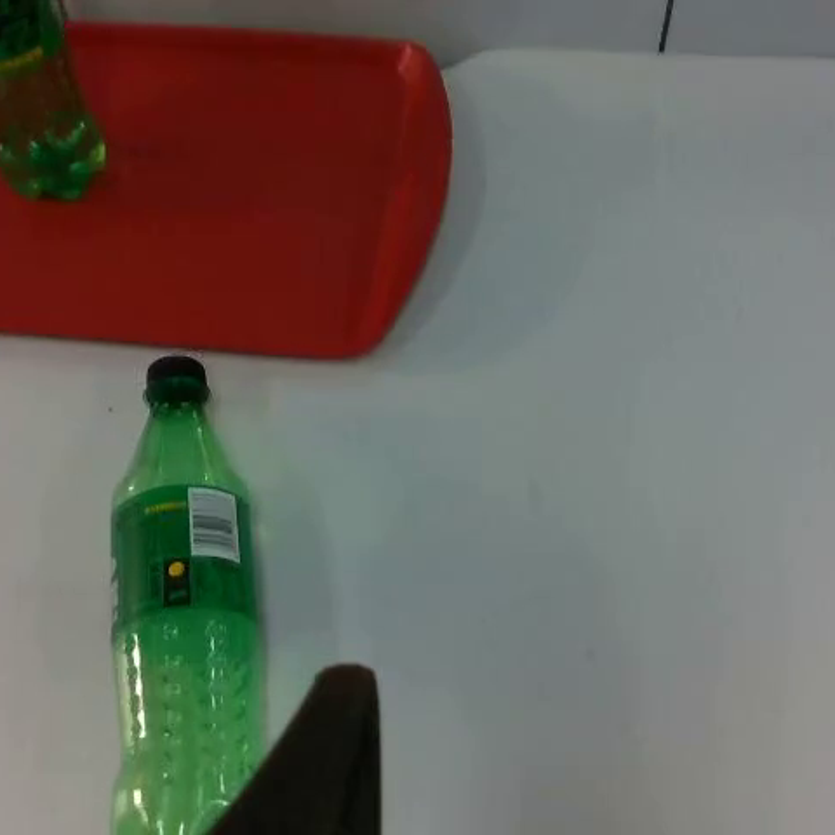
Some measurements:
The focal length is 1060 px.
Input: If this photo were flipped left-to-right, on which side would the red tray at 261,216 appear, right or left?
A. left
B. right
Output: B
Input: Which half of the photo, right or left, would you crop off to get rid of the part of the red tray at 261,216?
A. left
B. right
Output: A
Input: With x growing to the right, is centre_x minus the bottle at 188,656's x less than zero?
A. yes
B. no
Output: B
